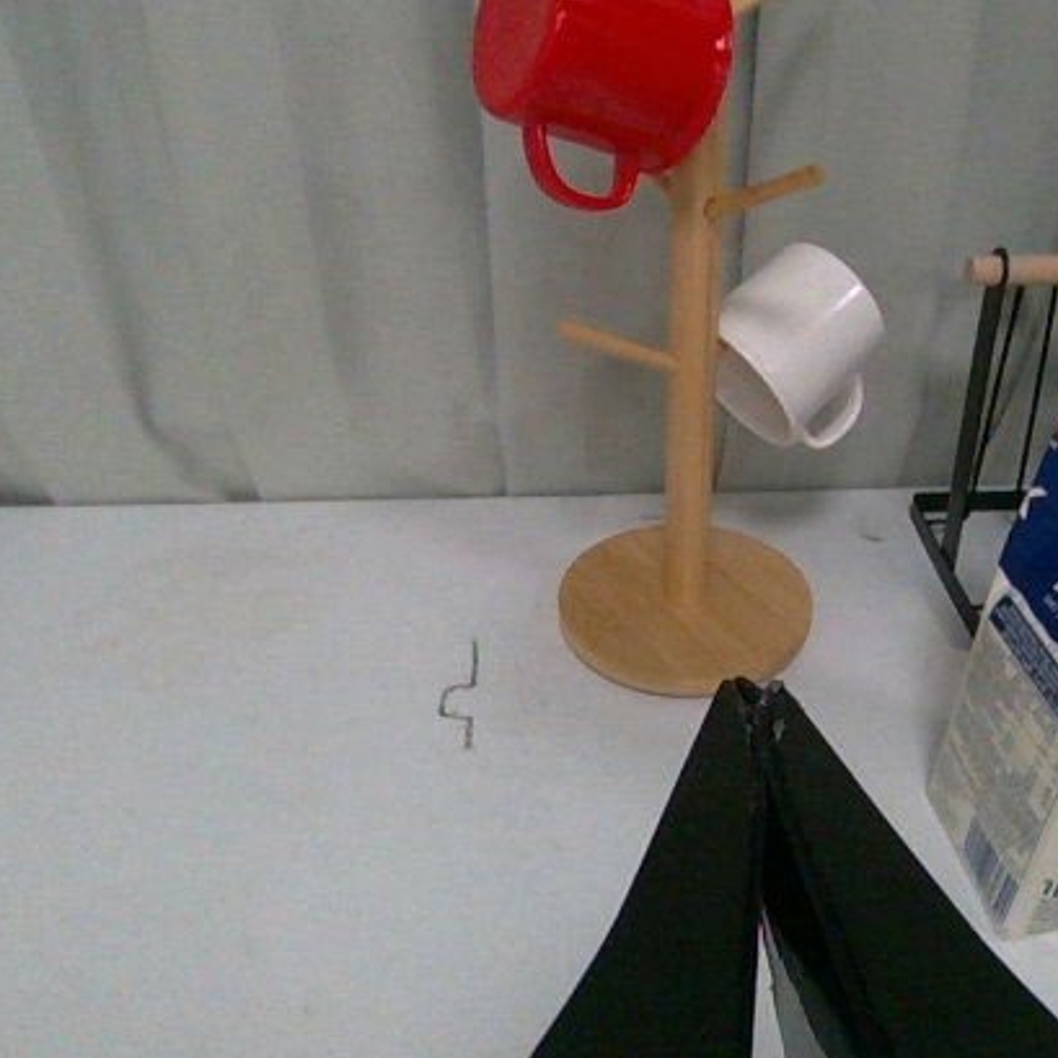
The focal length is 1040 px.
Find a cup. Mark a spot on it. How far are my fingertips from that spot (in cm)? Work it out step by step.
Where the fingertips would meet: pixel (729, 689), depth ≈ 10.2 cm
Cup: pixel (803, 324), depth ≈ 44.4 cm
Ahead = object depth − fingertip depth = 44.4 − 10.2 = 34.2 cm
Right of the fingertips ≈ 6.2 cm
Down from the fingertips ≈ -8.5 cm
Distance = √(ahead² + right² + down²) = √(34.2² + 6.2² + (-8.5)²) = 35.8 cm
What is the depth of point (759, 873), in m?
0.075
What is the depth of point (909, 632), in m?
0.516
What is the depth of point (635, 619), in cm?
49.8
